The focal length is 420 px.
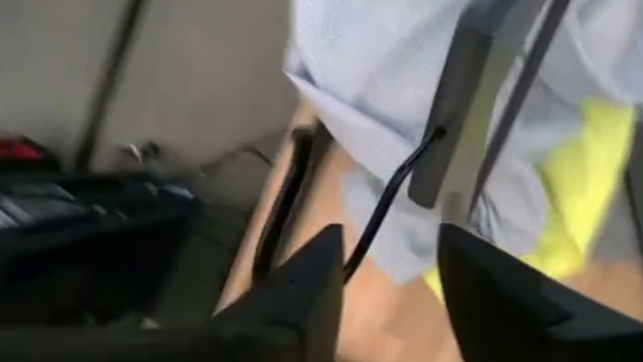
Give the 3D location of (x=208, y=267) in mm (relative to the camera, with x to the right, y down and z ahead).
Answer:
(-328, 253, 1262)

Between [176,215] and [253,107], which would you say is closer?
[176,215]

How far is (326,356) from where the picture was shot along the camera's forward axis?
0.08m

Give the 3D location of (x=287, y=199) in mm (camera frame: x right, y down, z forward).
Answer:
(-32, 17, 413)

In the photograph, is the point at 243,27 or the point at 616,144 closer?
the point at 616,144

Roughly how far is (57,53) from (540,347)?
179.8 cm

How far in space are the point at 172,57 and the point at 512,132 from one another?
4.256 feet

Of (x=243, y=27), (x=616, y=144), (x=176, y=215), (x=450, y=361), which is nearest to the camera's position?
(x=616, y=144)

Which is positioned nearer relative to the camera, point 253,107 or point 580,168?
point 580,168

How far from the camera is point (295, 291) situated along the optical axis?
7.0cm

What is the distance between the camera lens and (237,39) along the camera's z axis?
50.97 inches

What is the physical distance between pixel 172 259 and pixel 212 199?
0.667 ft

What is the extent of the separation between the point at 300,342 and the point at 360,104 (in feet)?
0.95

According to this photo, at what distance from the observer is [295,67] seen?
0.34 m

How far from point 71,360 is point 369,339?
399 millimetres

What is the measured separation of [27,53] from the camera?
155.2cm

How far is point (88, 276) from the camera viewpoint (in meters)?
0.93

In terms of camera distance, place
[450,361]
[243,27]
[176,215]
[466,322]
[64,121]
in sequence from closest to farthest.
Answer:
[466,322] → [450,361] → [176,215] → [243,27] → [64,121]

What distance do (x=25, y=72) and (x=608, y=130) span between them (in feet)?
5.99

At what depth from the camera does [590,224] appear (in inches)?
12.49

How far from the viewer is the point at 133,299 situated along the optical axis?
113.5 cm

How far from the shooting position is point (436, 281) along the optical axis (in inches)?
14.50

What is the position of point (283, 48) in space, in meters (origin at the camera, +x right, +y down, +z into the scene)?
(-0.110, -0.395, 1.249)
